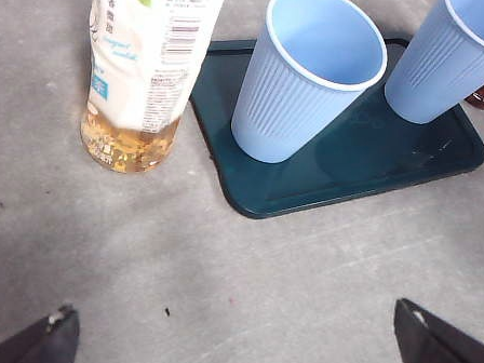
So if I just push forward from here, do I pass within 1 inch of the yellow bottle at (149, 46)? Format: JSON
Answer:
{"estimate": false}
